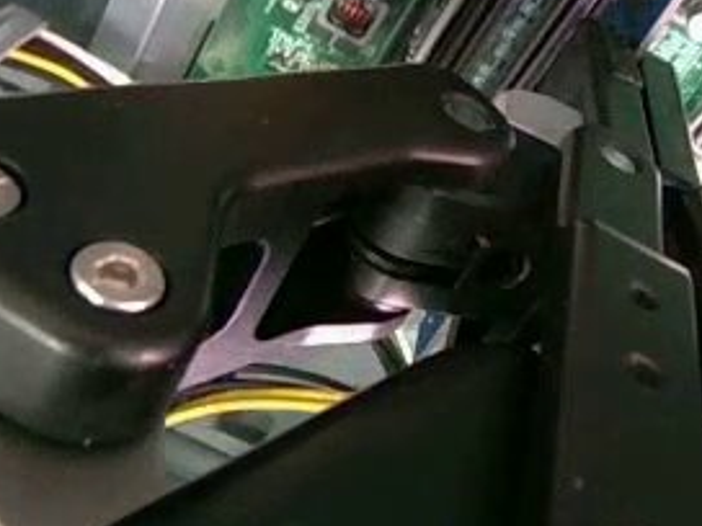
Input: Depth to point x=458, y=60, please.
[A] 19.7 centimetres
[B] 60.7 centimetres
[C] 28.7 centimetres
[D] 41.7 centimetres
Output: [A] 19.7 centimetres
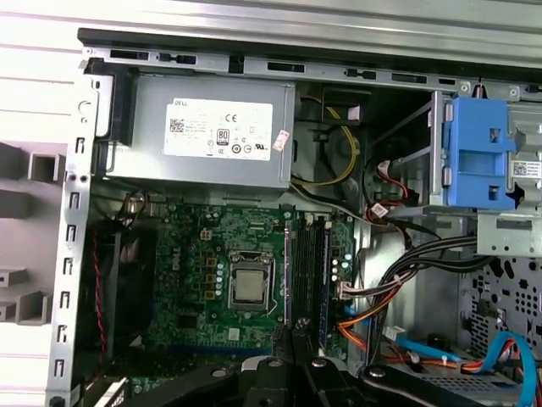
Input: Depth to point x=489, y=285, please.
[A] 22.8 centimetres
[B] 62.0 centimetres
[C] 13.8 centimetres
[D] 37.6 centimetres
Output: [D] 37.6 centimetres
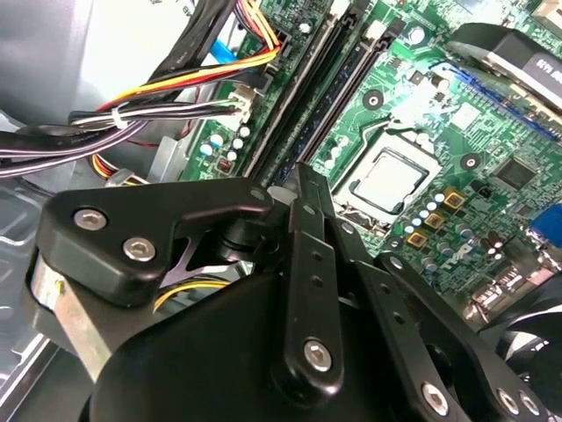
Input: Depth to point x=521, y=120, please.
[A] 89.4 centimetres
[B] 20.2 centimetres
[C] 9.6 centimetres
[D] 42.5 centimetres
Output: [B] 20.2 centimetres
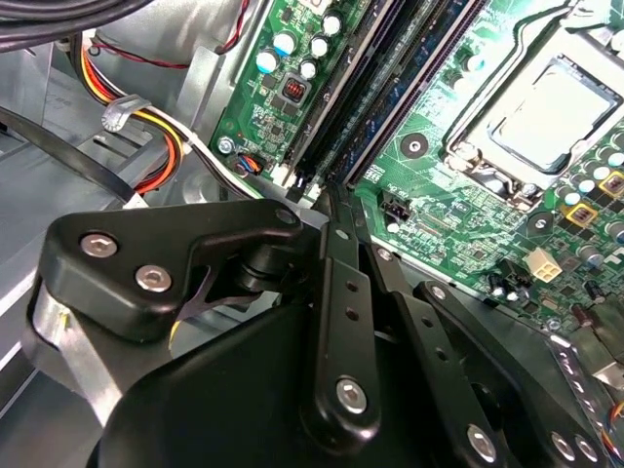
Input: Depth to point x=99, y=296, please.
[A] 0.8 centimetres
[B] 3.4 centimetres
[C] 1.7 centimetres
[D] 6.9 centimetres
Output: [D] 6.9 centimetres
